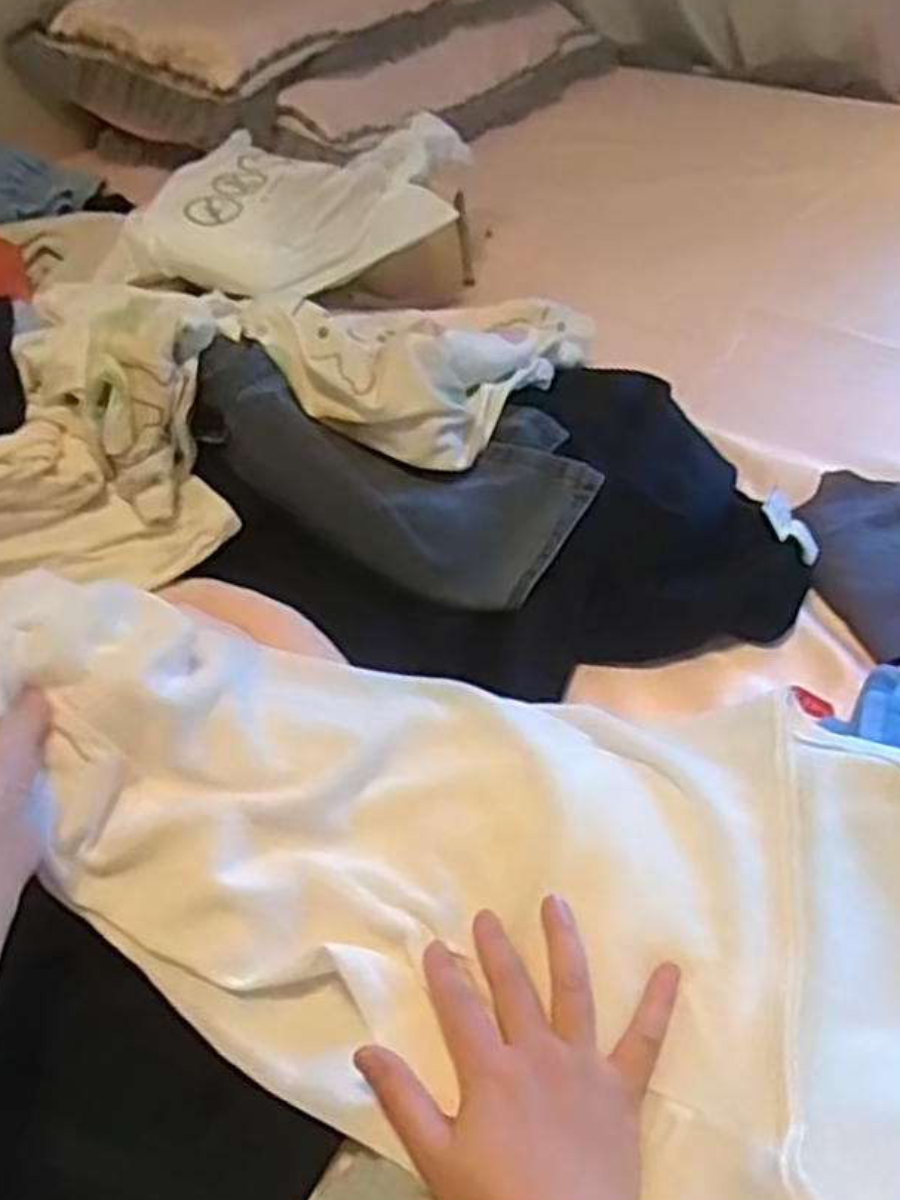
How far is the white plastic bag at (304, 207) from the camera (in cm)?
103.2
